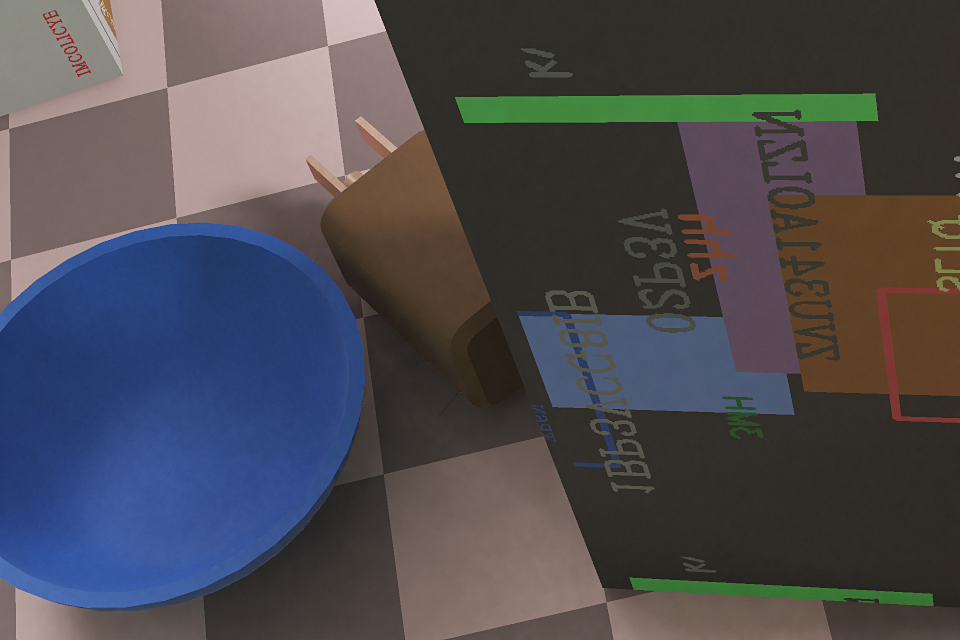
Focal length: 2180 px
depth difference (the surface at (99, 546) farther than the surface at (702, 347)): 3.8 inches
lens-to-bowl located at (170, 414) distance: 16.6 inches
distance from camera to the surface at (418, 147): 16.3 inches
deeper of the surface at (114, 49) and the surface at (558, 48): the surface at (114, 49)
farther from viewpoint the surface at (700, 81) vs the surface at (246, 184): the surface at (246, 184)
